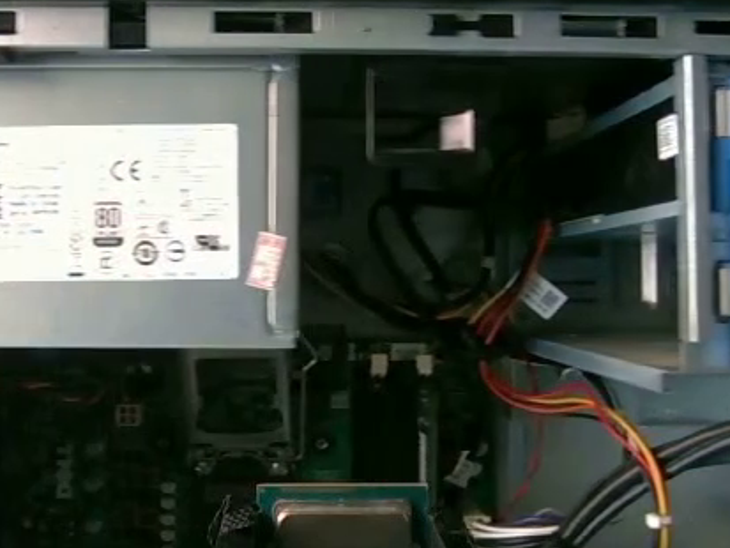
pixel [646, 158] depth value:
23.1 centimetres.
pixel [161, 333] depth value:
18.9 centimetres.
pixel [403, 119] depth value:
20.0 centimetres.
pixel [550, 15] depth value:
19.0 centimetres.
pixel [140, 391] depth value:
32.5 centimetres.
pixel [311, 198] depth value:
34.2 centimetres.
